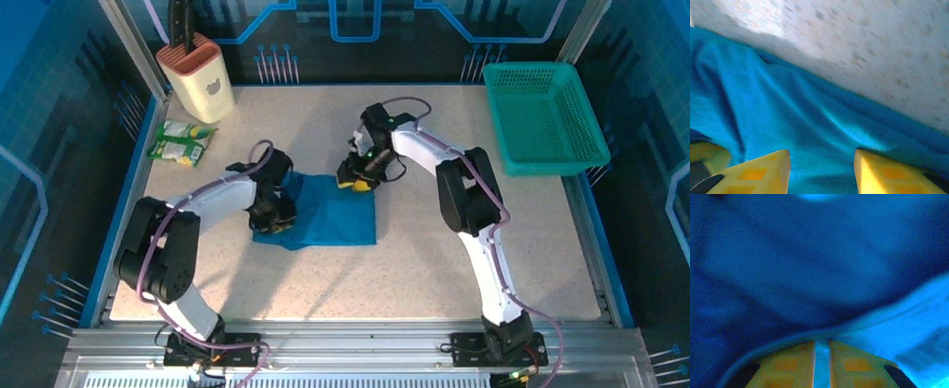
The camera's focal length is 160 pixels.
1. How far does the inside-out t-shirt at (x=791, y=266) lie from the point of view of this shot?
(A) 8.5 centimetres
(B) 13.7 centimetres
A
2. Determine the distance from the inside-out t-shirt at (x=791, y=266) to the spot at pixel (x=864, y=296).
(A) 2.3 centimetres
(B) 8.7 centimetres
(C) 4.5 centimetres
C
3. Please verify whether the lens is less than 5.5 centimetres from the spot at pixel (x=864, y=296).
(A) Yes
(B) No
B
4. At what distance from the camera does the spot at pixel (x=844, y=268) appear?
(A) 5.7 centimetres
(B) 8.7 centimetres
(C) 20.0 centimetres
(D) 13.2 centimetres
B
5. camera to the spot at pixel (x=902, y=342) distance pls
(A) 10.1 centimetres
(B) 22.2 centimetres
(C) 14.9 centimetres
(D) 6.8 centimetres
A
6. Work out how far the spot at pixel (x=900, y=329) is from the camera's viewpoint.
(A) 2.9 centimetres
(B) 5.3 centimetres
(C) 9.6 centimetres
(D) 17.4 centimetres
C
